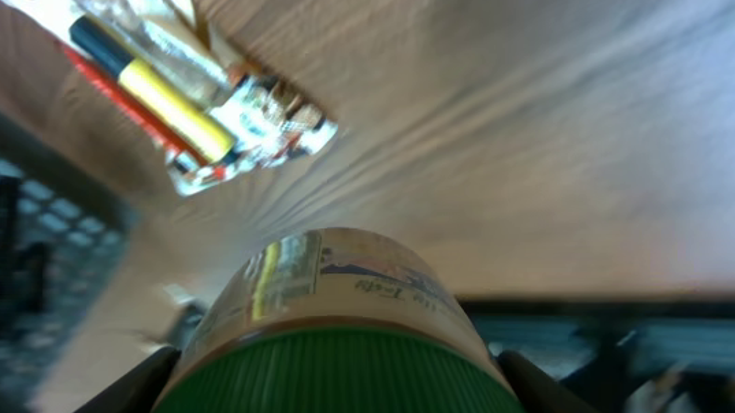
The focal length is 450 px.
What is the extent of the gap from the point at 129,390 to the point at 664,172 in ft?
0.80

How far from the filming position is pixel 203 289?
0.79 meters

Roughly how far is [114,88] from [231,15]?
10.1 cm

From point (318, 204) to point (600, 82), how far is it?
0.23 m

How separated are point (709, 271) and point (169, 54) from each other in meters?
0.34

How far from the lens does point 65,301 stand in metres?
0.48

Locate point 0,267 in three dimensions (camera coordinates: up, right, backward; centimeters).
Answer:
(-4.7, -28.2, -32.4)

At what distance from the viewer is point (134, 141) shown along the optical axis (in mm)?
414

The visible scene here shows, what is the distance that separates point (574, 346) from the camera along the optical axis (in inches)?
14.27

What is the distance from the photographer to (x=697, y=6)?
0.529 ft

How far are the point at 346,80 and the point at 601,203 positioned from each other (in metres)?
0.16

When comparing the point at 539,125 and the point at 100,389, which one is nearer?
the point at 539,125

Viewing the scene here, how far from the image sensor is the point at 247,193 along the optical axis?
41.2cm

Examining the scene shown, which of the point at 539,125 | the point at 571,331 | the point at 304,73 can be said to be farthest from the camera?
the point at 571,331

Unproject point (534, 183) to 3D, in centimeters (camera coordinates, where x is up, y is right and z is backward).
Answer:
(1.3, 9.6, -26.2)

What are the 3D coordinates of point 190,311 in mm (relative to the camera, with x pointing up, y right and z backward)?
(-208, -352, -863)

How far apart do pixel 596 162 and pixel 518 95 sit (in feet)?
0.18

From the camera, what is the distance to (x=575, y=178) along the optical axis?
0.25 meters

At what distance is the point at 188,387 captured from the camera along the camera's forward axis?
65 millimetres

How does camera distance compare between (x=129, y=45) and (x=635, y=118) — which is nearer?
(x=635, y=118)

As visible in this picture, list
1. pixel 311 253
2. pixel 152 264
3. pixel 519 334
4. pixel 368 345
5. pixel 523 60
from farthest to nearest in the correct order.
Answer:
pixel 152 264
pixel 519 334
pixel 523 60
pixel 311 253
pixel 368 345

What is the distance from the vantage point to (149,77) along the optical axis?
0.832 feet

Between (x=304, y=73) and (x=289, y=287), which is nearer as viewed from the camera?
(x=289, y=287)
